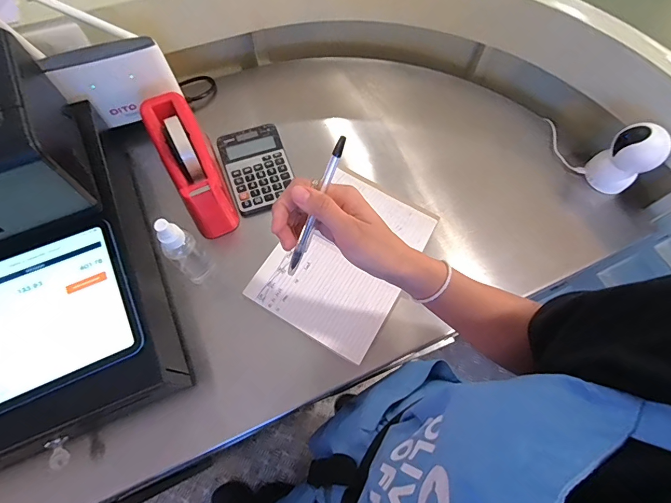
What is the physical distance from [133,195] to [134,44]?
0.21 m

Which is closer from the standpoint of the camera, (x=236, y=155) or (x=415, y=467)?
(x=415, y=467)

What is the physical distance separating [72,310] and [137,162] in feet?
1.29

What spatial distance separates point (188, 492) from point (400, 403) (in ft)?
3.39

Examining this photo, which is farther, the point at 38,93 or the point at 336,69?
the point at 336,69

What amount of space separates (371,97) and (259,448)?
108.7 centimetres

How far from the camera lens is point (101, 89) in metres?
0.56

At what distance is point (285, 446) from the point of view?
123.6 cm

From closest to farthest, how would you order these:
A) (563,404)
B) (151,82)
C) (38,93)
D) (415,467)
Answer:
1. (563,404)
2. (415,467)
3. (38,93)
4. (151,82)

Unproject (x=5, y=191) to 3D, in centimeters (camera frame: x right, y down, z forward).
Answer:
(-34.3, -6.3, 40.3)

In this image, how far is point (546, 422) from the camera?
0.726ft

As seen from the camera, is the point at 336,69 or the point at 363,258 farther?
the point at 336,69

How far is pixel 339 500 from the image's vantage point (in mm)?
412

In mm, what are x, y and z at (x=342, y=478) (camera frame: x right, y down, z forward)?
(7, 245, 413)

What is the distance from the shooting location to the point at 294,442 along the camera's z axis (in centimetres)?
124.3

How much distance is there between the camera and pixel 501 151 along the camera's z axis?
718 mm

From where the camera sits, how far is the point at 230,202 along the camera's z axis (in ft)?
1.97

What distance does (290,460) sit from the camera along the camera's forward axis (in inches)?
48.56

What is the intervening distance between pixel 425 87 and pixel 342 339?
506 mm

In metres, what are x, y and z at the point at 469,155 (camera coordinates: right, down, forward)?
(0.262, -0.188, 0.737)

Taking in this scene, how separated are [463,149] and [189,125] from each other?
492 mm

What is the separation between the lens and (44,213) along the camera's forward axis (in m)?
0.43

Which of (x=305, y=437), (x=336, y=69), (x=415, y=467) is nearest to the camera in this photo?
(x=415, y=467)
